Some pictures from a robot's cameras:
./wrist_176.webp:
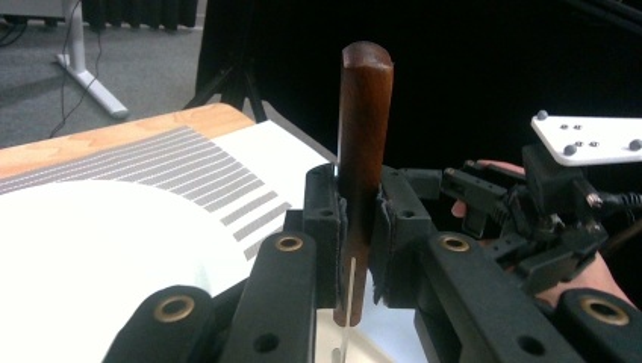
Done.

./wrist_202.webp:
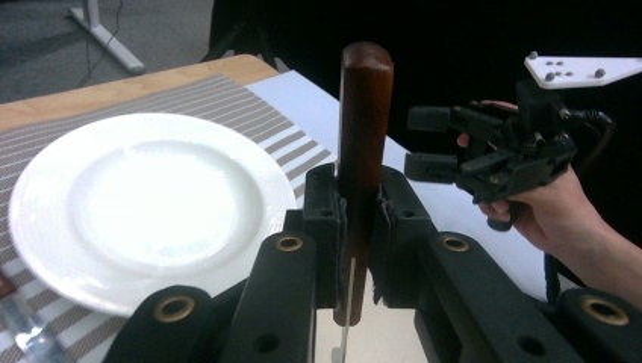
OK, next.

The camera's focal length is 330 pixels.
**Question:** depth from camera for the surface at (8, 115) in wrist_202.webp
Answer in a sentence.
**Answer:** I'd say 336 mm.

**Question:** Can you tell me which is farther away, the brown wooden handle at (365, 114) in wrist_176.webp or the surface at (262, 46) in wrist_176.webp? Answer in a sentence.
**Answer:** The surface at (262, 46) in wrist_176.webp, it's more distant.

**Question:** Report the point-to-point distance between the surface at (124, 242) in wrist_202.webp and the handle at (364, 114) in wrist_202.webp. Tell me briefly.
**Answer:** roughly 253 mm

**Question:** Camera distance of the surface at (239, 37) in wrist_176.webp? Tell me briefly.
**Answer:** About 1259 mm from the camera.

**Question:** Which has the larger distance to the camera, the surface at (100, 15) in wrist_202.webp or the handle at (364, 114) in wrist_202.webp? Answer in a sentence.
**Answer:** The farther one is the surface at (100, 15) in wrist_202.webp.

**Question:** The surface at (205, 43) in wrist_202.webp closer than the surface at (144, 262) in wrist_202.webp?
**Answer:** No.

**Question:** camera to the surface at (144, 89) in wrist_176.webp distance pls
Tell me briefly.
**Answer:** Somewhere near 1607 mm.

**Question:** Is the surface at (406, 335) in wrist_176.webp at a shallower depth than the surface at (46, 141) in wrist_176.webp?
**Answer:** Yes.

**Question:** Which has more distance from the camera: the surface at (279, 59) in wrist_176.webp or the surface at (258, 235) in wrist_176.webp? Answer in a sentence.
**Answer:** The surface at (279, 59) in wrist_176.webp is the farther one.

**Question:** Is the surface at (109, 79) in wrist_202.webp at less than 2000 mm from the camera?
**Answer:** Yes.

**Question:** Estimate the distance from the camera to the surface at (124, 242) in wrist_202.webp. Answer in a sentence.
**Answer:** Its depth is about 260 mm.

